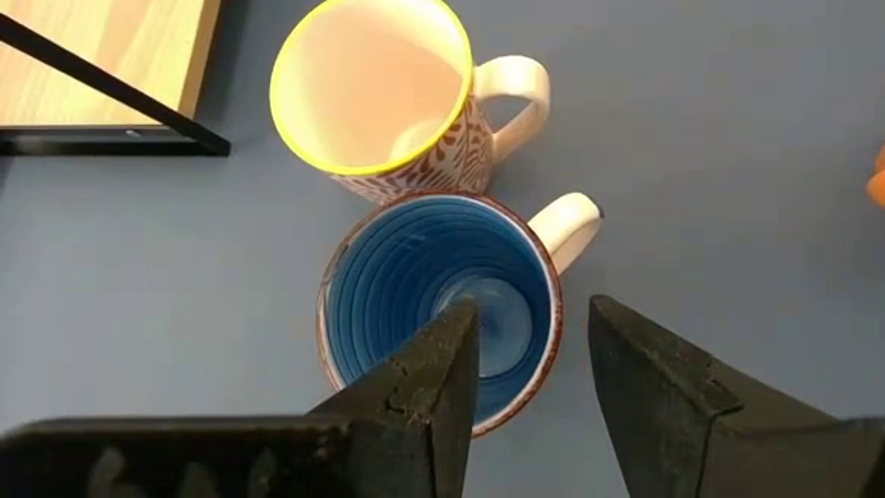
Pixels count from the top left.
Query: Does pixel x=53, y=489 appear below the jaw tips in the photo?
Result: yes
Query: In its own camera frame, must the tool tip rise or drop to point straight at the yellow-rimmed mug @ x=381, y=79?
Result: up
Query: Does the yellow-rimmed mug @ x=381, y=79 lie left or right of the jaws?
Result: left
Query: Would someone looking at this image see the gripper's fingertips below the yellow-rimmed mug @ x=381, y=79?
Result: yes
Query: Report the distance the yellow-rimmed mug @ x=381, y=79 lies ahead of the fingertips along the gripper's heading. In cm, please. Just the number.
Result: 14.7
